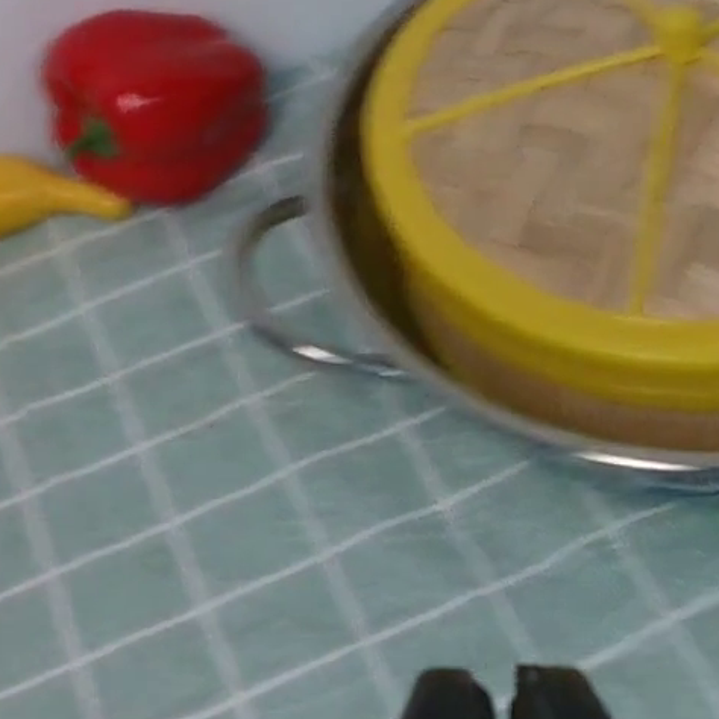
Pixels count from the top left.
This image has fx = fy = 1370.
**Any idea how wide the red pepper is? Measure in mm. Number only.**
87

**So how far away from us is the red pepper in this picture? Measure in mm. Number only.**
545

